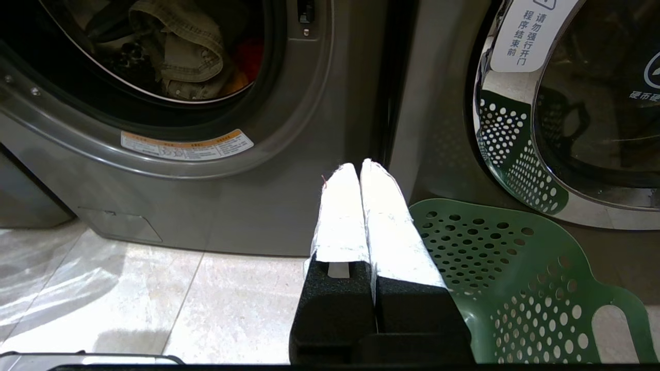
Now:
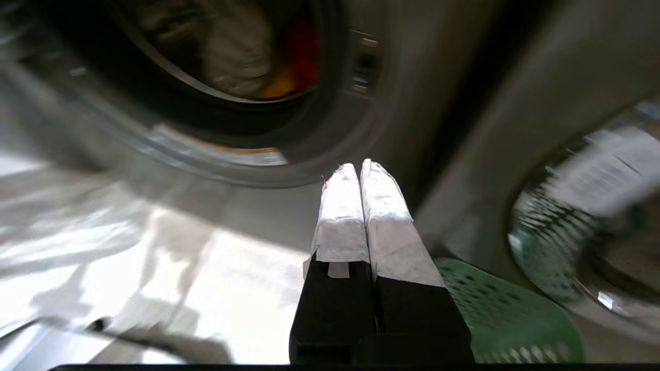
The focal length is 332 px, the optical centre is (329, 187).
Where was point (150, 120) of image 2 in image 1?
[113, 136]
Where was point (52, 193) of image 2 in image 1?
[14, 256]
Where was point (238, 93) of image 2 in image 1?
[201, 98]
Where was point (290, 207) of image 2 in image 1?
[267, 195]
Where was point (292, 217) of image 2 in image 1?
[271, 210]
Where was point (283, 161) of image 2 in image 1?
[249, 143]
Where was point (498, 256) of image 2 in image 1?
[475, 181]
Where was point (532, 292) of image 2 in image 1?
[518, 215]
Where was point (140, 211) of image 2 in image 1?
[115, 254]
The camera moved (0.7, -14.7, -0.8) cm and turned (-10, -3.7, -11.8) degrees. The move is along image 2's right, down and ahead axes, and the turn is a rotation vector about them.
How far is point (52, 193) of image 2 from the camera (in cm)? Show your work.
In image 1: (14, 256)
Lens distortion: small
Without the rotation = (14, 256) rotated by (10, 3.7, 11.8) degrees = (52, 136)
Shift in y = 136 - 193 = -57 px
Pixels from centre = 136 - 187 = -51 px
Depth = (focal length * move down - pixels from centre * move ahead) / shift = (332 * (-14.7) - (-51) * (-0.8)) / (-57) = (-4880.4 - 40.8) / (-57) = -4921.2 / (-57) = 86.3 cm
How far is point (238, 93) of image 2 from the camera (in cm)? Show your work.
In image 1: (201, 98)
Lens distortion: small
Without the rotation = (201, 98) rotated by (10, 3.7, 11.8) degrees = (245, 11)
Shift in y = 11 - 93 = -82 px
Pixels from centre = 11 - 187 = -176 px
Depth = (focal length * move down - pixels from centre * move ahead) / shift = (332 * (-14.7) - (-176) * (-0.8)) / (-82) = (-4880.4 - 140.8) / (-82) = -5021.2 / (-82) = 61.2 cm
